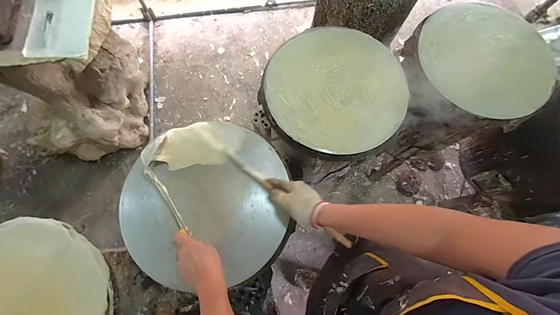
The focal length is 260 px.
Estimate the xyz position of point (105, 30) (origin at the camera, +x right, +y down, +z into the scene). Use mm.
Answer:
(-620, -450, 920)

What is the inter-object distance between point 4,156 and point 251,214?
178.3 centimetres

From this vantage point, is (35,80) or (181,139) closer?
(181,139)

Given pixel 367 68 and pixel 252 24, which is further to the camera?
pixel 252 24

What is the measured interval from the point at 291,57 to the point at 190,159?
0.39 meters

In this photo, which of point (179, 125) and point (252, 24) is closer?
point (179, 125)

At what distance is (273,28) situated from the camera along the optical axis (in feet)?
5.99

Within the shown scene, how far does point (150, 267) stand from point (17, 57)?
0.82m

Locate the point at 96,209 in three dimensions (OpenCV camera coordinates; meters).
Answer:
(-0.999, 0.284, 1.409)

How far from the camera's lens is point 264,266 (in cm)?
58.7

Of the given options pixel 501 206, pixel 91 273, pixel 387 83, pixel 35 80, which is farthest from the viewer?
pixel 501 206

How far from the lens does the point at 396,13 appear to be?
0.90m

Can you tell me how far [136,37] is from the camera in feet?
5.73

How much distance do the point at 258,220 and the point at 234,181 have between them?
0.357 feet

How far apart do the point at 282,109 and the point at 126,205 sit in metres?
0.44

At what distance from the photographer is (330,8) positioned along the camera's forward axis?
96.7 cm

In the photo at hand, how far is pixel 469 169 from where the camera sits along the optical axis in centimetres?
116.4

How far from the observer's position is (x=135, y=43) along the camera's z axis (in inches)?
67.89

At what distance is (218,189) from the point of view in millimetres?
617

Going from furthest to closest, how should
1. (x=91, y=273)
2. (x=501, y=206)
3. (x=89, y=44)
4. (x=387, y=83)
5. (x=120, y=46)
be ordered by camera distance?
(x=501, y=206), (x=120, y=46), (x=89, y=44), (x=387, y=83), (x=91, y=273)

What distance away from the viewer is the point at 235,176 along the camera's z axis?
24.26 inches

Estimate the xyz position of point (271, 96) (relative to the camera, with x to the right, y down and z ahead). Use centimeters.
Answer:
(-2.3, -16.4, 70.0)

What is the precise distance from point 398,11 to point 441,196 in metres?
1.07
